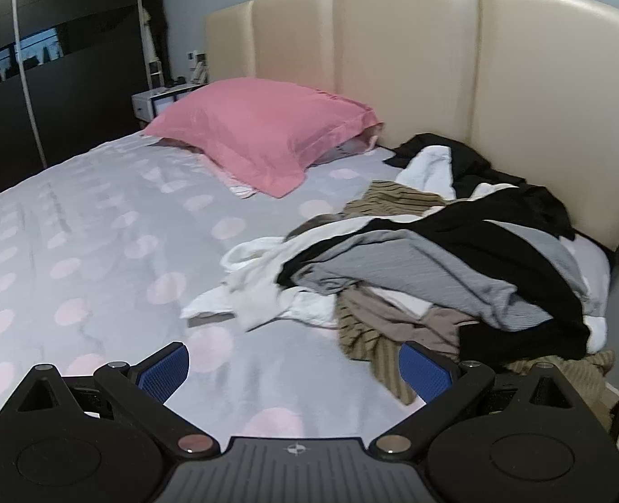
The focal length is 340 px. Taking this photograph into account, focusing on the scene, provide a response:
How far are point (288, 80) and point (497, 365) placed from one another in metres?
1.170

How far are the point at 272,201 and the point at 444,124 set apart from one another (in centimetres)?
48.8

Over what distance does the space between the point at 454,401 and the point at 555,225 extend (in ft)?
2.264

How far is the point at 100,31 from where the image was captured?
163.9cm

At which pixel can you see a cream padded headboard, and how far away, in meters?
[451,76], 0.703 meters

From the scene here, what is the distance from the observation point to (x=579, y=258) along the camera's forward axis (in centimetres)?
52.7

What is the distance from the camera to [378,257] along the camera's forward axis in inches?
16.06

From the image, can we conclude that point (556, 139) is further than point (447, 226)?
Yes

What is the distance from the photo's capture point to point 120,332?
0.420m

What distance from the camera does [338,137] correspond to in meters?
0.872

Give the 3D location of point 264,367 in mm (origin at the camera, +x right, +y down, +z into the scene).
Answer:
(-52, 137, 379)

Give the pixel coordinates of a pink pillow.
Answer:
[261,130]

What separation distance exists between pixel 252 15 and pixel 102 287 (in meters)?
1.217

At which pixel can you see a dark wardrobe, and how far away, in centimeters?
[45,76], 151.1 centimeters

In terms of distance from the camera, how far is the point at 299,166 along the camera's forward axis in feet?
2.619

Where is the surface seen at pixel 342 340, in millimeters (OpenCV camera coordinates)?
(39, 107, 394)

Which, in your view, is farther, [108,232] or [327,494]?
[108,232]

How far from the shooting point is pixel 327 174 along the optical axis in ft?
2.701

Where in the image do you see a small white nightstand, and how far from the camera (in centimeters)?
(157,100), 153.0 centimeters

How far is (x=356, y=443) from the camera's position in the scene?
0.196 ft

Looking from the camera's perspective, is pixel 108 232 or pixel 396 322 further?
pixel 108 232
